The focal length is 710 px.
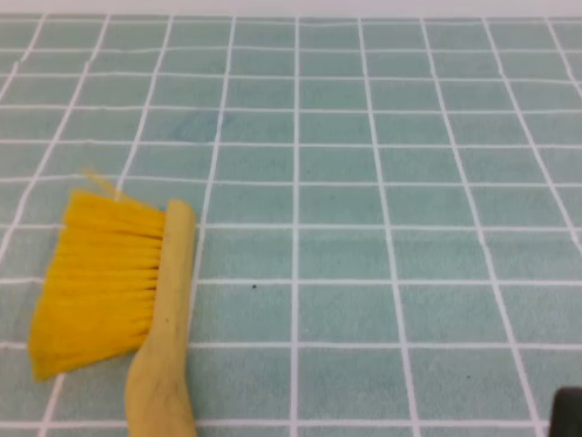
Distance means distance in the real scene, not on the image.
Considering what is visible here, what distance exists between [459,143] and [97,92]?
229 mm

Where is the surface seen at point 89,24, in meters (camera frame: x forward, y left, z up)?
(0.537, 0.146, 0.141)

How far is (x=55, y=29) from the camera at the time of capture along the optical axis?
53.0 cm

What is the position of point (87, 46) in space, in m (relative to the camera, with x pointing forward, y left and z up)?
(0.511, 0.141, 0.119)

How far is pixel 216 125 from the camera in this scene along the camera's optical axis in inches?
17.15

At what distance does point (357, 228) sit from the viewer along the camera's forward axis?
0.362 m

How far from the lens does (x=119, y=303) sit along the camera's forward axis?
0.310 m

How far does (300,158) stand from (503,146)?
0.397 ft

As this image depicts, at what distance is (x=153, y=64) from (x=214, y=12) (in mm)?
85

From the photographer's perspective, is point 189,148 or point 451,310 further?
point 189,148

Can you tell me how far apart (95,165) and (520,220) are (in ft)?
0.763

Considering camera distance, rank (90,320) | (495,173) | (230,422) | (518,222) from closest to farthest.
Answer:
1. (230,422)
2. (90,320)
3. (518,222)
4. (495,173)

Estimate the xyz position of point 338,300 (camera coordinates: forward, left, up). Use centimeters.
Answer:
(32.3, -2.2, -3.7)

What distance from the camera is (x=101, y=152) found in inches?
16.28

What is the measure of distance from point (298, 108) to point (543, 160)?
15.1 centimetres

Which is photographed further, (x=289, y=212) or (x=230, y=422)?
(x=289, y=212)

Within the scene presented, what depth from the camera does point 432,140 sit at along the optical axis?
0.425m

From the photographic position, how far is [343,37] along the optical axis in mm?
527

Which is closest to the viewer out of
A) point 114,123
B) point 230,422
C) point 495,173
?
point 230,422

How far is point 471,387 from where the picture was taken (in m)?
0.286

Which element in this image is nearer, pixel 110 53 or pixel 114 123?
pixel 114 123

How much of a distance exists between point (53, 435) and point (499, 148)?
28.6 centimetres

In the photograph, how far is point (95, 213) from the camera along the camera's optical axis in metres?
0.350
